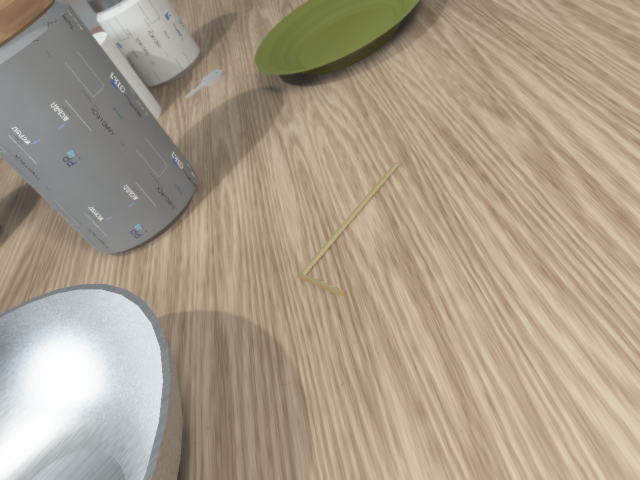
(1) How far is the plate located at (329, 35) from where the picture was taken? In inches, please.
Solution: 18 inches.
(2) How far is point (137, 196) from where the picture was taken? In inches, please.
Solution: 13 inches.
(3) How far is the hex key located at (338, 233) from where the picture was taken? In inches, please.
Solution: 11 inches.
